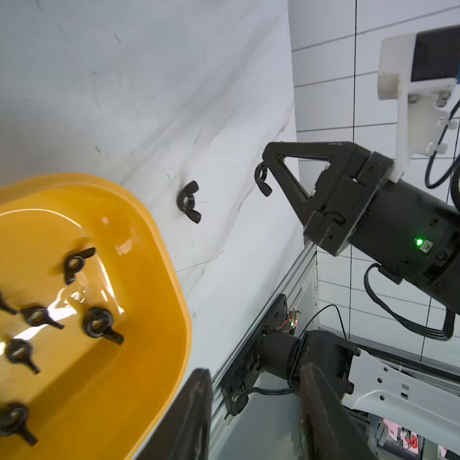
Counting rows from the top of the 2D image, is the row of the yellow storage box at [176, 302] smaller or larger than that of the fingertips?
The row number is smaller for the yellow storage box at [176, 302].

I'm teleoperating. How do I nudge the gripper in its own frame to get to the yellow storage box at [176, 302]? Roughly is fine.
It's 5 cm left, 4 cm down and 8 cm forward in the gripper's frame.

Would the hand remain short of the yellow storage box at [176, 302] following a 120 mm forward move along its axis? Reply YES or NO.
NO.

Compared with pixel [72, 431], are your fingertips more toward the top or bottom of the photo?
The fingertips are closer to the top edge than pixel [72, 431].

